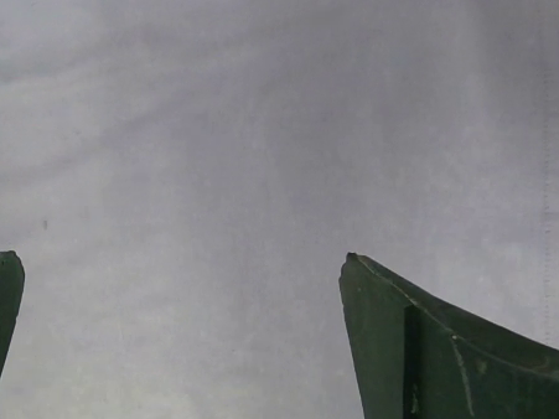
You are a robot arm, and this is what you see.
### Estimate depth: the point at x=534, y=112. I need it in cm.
22.3cm

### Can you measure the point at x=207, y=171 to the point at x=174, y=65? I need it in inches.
2.1in

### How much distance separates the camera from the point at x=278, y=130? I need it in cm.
24.4cm

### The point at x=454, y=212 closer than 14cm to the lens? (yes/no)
No

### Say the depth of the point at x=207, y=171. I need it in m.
0.255m

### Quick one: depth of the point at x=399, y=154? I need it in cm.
23.6cm

